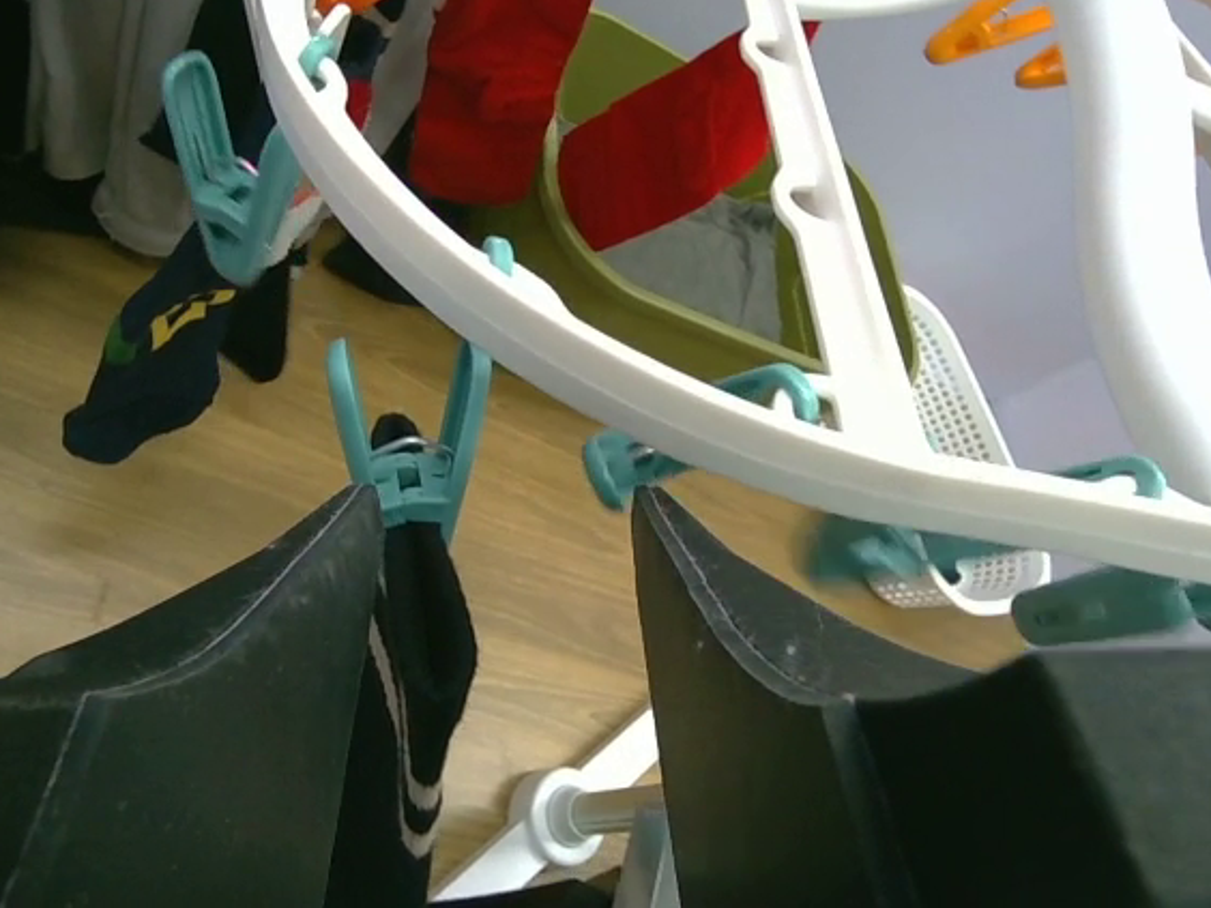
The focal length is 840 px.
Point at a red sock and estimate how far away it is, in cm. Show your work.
Pixel: (507, 22)
Endpoints: (434, 30), (561, 71)
Span in the image = √((561 - 434)² + (71 - 30)²) = 133 px
Physical span ≈ 6.9 cm
Depth = focal length · physical span / span in the image = 840 · 6.9 / 133 = 43.6 cm
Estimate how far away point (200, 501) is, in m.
0.503
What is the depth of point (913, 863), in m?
0.045
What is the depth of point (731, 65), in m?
0.411
